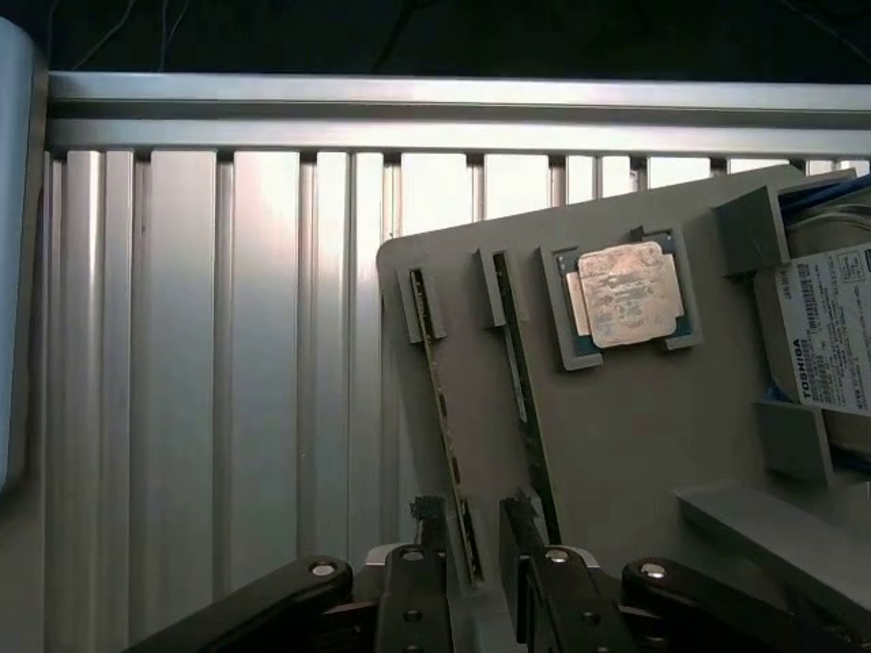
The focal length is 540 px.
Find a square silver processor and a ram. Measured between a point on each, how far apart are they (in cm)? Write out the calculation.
Square silver processor: at (626, 293), depth ≈ 23.6 cm
Ram: at (444, 407), depth ≈ 24.4 cm
Offset in the image plane ≈ 9.5 cm
Depth offset = 24.4 − 23.6 = 0.8 cm
Total distance = √(offset in the image plane² + depth offset²) = √(9.5² + 0.8²) = 9.5 cm
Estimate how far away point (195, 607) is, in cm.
24.9
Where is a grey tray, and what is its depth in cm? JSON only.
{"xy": [641, 449], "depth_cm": 24.9}
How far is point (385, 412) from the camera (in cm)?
25.4
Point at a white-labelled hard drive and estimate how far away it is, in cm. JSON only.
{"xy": [833, 340], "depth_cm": 20.1}
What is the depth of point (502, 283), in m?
0.229
